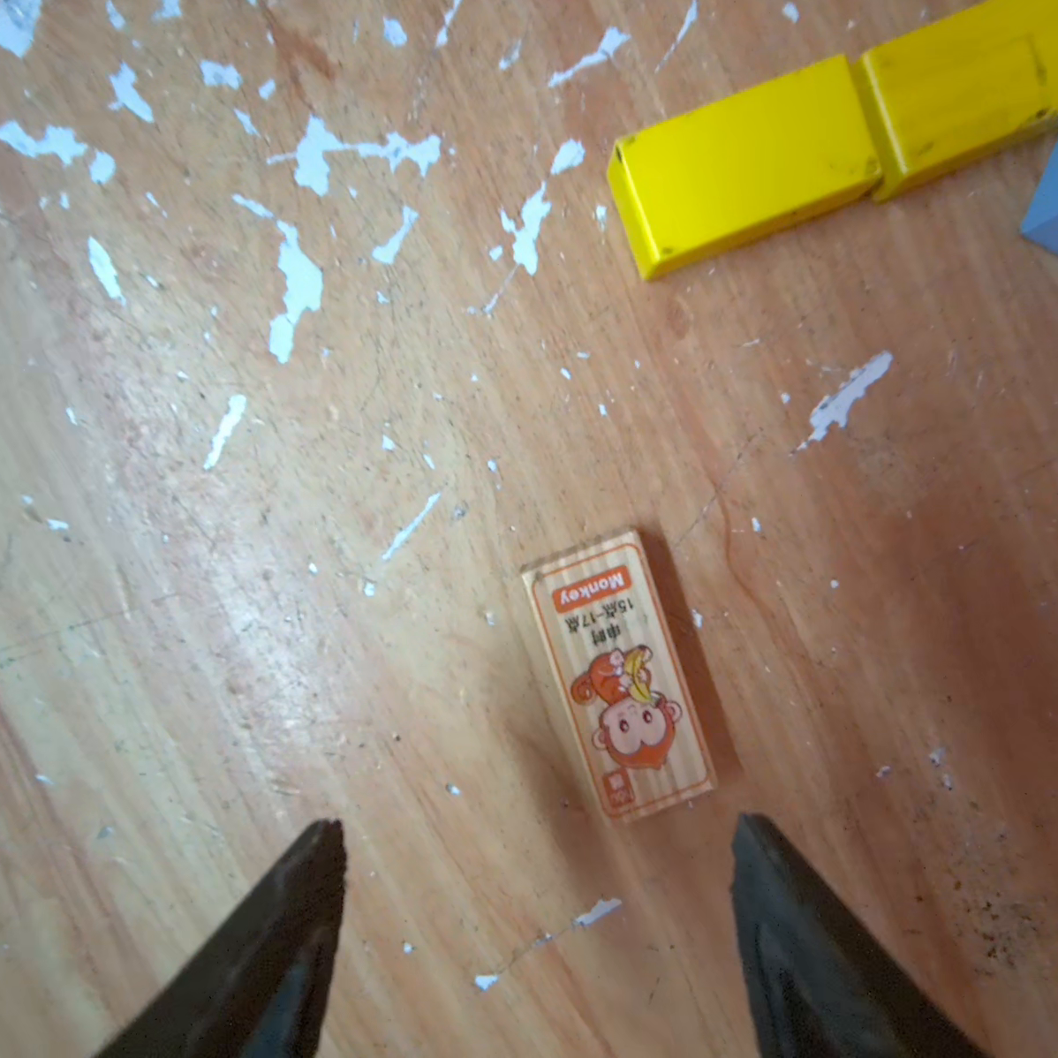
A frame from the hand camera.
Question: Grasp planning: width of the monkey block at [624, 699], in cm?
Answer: approx. 3.0 centimetres

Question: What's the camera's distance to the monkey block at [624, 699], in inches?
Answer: approx. 5.7 inches

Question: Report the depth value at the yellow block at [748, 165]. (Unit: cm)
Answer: approx. 13.9 centimetres

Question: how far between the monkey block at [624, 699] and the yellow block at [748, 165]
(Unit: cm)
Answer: approx. 12.2 centimetres

